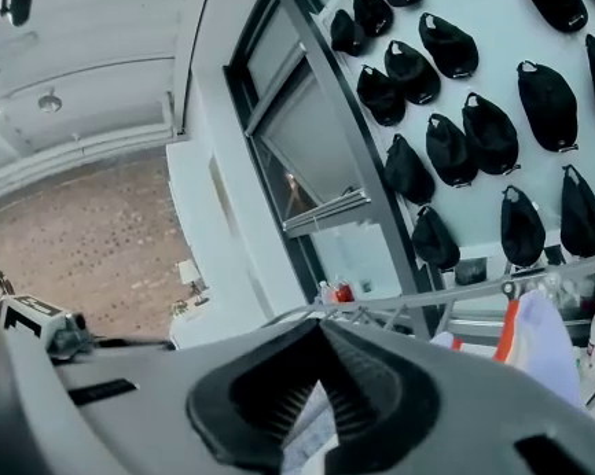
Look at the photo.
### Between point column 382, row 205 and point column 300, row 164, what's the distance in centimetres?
About 86.5 cm.

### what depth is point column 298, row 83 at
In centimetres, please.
About 98.3 cm.

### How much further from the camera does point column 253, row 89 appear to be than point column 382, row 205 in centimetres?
About 77.5 cm.

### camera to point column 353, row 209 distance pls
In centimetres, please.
About 91.7 cm.

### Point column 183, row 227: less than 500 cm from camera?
Yes.

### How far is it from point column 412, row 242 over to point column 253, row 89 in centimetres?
About 171.9 cm.

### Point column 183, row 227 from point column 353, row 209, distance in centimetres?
About 188.1 cm.

